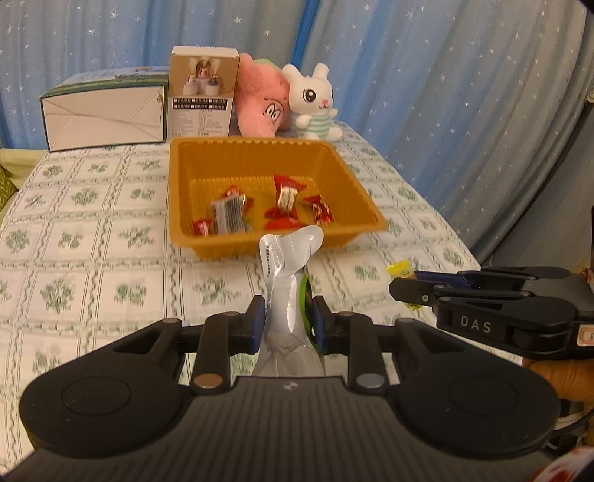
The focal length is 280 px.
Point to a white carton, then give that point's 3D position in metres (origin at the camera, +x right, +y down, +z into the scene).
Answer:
[104,115], at (-0.355, -0.229, 0.406)

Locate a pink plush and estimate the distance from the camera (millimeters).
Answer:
[264, 100], 533 millimeters

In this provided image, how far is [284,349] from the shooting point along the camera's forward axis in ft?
0.430

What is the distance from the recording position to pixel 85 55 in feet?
1.818

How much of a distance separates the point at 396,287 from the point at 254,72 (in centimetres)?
49.6

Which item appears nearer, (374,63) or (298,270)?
(298,270)

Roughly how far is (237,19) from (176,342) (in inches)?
32.36

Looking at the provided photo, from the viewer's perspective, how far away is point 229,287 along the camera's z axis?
31.1 cm

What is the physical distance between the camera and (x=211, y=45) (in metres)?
0.647

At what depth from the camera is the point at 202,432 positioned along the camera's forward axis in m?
0.042

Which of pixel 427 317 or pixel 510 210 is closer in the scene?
pixel 427 317

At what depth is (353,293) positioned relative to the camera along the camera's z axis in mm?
345

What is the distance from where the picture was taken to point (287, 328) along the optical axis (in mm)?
136

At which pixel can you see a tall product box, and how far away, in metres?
(202,92), 0.472 metres

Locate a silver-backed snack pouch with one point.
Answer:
(286, 282)

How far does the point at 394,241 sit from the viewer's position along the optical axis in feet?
1.438

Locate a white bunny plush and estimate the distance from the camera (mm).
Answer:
(316,104), 535 mm

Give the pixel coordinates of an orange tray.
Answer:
(356,178)

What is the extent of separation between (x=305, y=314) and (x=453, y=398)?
9.8 cm

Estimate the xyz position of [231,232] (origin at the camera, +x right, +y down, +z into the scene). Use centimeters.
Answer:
(-7.1, -0.3, 33.5)

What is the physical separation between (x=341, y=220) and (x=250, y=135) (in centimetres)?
25.3

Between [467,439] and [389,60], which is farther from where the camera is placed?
[389,60]

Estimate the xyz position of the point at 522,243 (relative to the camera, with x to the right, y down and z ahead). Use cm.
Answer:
(111.0, 4.4, 97.5)
